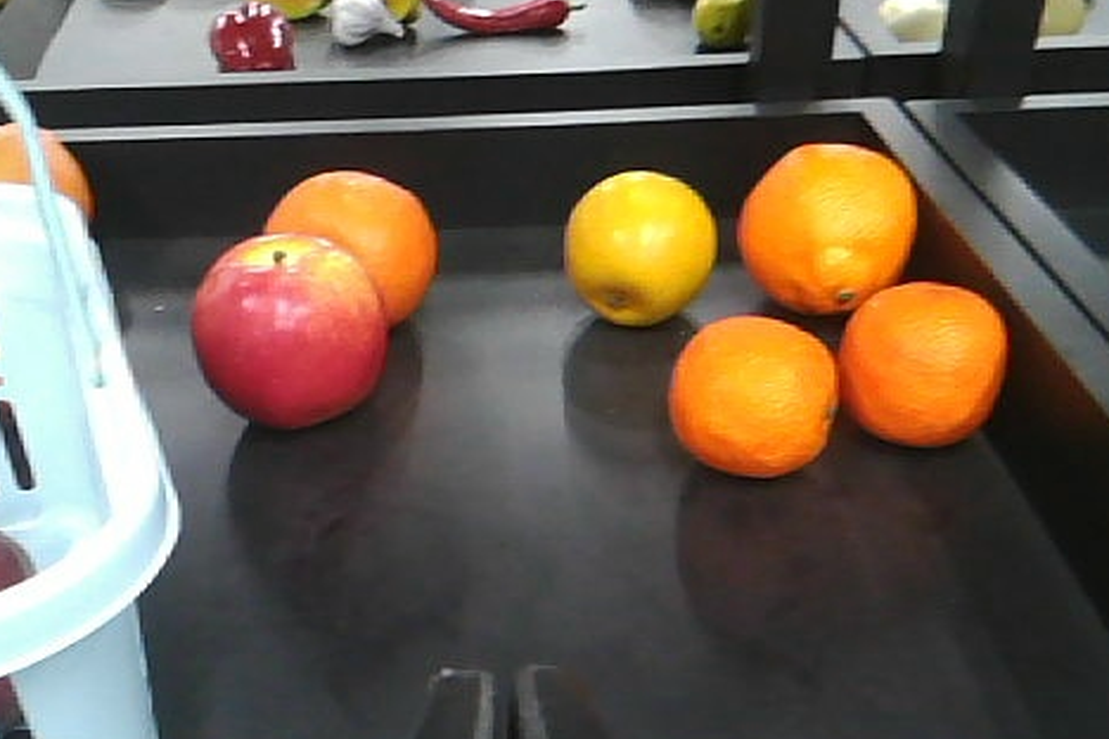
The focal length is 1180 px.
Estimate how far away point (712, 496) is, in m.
0.539
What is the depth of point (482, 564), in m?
0.504
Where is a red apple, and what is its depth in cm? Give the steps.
Location: (292, 335)
Opposite edges: (193, 331), (387, 331)
Span in pixels = 387 − 193 = 194 px
Actual span ≈ 9.3 cm
Distance = focal length × actual span / span in pixels = 1180 × 9.3 / 194 = 56.6 cm
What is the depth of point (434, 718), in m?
0.104
